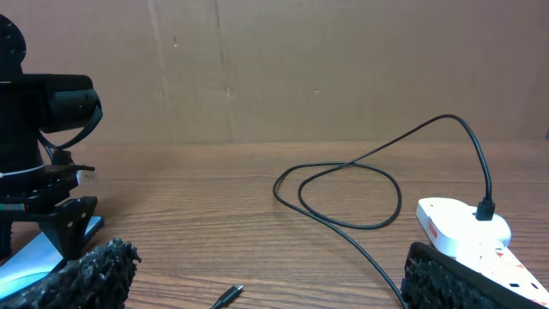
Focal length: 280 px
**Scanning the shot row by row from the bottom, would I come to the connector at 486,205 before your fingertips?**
no

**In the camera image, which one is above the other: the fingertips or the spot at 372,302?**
the fingertips

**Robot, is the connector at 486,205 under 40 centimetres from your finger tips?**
yes

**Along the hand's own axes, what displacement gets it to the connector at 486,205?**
21.4 centimetres to the right; 9.1 centimetres down; 16.0 centimetres forward

